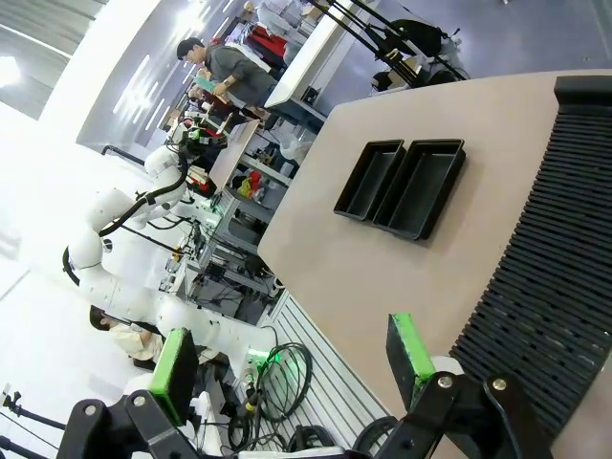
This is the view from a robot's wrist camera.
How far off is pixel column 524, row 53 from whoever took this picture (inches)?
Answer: Close to 66.0 inches.
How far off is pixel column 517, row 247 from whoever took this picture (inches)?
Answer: Close to 14.6 inches.
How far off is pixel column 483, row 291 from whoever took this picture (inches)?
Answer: Close to 16.1 inches.
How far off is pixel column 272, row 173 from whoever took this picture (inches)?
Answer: Close to 108.2 inches.
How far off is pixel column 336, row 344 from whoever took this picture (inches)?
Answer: Close to 24.4 inches.
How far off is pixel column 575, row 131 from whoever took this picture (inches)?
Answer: Close to 13.3 inches.
